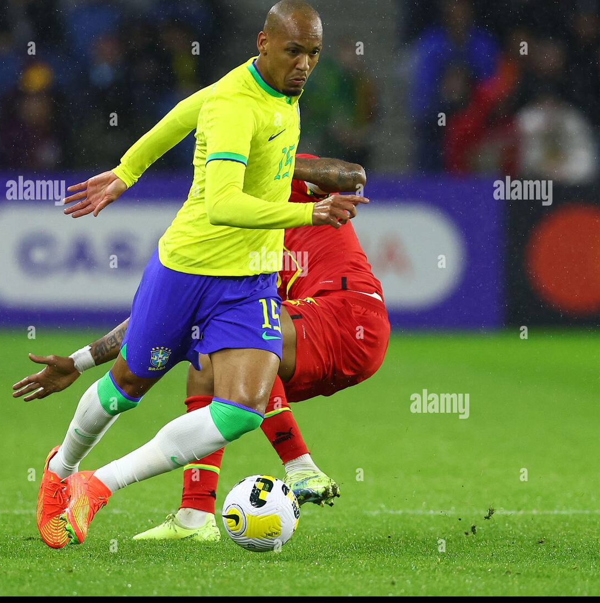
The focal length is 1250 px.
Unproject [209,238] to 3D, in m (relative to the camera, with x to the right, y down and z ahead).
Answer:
(-0.34, -0.24, 4.72)

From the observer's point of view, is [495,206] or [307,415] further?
[495,206]

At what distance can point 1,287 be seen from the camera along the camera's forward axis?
11407 mm

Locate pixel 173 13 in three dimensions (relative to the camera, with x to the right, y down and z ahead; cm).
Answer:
(-137, -312, 1341)

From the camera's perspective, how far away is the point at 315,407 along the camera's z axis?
9.22 m

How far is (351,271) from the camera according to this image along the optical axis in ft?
19.4

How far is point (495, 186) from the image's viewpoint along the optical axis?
11.9 m

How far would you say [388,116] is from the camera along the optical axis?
13.7 meters

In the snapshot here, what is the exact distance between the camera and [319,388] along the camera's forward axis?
5.62m

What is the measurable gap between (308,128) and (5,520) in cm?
785

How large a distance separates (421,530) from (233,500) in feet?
3.41

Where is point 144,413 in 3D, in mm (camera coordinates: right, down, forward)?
(-1072, 774, 8586)

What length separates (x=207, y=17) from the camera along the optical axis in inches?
542

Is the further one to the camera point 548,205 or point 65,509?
point 548,205

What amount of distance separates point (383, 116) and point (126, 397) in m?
9.35

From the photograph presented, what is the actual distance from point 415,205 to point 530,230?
1098 mm

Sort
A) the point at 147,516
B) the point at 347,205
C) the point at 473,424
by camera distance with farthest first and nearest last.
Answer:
the point at 473,424 → the point at 147,516 → the point at 347,205

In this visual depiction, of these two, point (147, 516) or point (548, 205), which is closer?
point (147, 516)

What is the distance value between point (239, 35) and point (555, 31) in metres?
3.52

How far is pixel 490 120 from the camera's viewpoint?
12.7m

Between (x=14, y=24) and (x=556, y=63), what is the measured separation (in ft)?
18.9

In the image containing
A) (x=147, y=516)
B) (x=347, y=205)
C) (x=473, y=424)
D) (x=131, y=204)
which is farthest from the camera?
(x=131, y=204)

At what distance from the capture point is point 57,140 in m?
12.6
